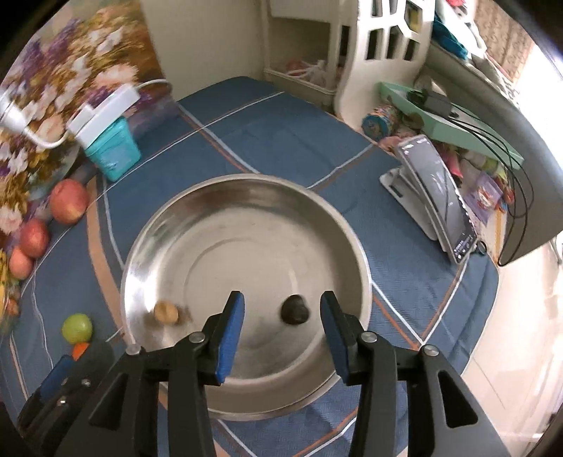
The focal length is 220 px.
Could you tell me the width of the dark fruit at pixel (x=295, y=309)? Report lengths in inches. 1.1
